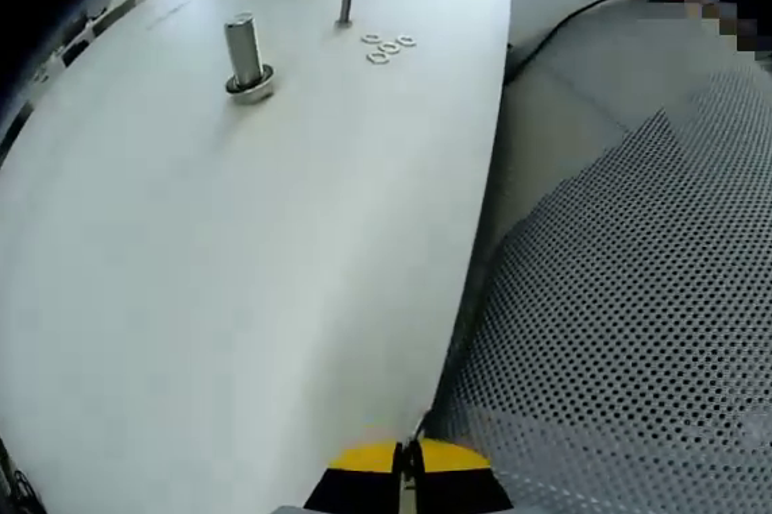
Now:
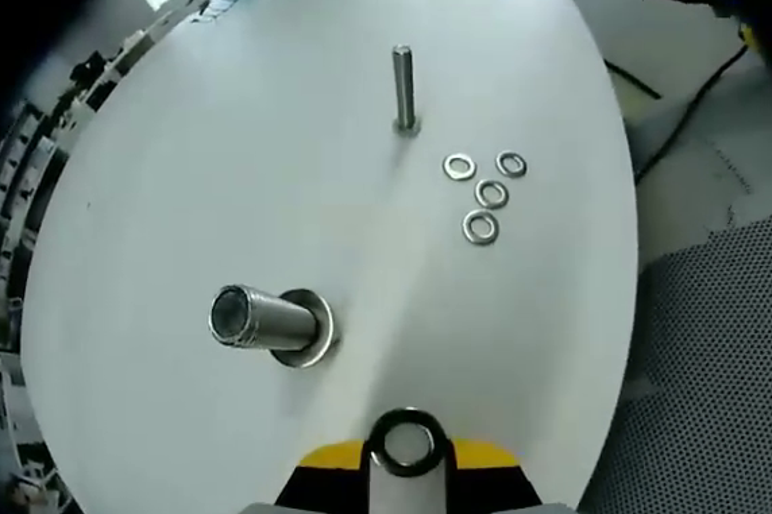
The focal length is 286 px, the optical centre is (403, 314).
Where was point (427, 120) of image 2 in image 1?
[358, 21]
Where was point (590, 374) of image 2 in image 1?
[461, 129]
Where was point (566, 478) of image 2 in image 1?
[455, 197]
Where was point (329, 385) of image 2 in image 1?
[257, 115]
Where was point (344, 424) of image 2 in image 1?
[259, 135]
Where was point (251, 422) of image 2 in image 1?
[183, 151]
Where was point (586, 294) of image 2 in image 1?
[454, 92]
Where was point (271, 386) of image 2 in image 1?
[212, 124]
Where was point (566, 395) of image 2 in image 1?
[440, 134]
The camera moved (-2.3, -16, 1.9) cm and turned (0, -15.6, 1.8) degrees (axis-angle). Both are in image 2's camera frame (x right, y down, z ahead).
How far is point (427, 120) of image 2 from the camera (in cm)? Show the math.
Same point in image 1: (358, 21)
Lens distortion: too large to triangulate
Depth ≈ 15.1 cm
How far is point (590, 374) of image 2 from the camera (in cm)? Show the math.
Same point in image 1: (461, 129)
Lens distortion: too large to triangulate
Depth ≈ 12.8 cm
